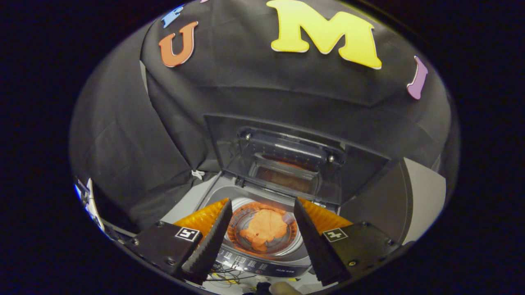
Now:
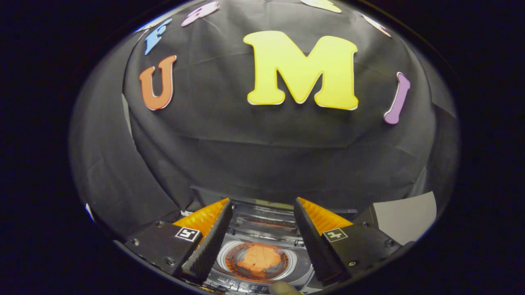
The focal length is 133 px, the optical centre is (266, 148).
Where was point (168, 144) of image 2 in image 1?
[185, 97]
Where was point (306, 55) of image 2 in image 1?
[327, 19]
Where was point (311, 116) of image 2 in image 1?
[335, 68]
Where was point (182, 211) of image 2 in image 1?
[193, 171]
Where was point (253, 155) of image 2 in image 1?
[274, 102]
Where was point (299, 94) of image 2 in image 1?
[323, 46]
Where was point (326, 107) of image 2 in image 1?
[350, 62]
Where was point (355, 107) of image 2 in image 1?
[379, 67]
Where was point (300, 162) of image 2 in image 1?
[322, 114]
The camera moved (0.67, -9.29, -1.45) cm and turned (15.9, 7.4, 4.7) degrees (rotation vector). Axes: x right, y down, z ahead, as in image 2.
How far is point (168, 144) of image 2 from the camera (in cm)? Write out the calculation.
In image 1: (185, 97)
Lens distortion: too large to triangulate
Depth ≈ 57.4 cm
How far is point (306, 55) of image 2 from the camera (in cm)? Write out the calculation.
In image 1: (327, 19)
Lens distortion: too large to triangulate
Depth ≈ 28.2 cm
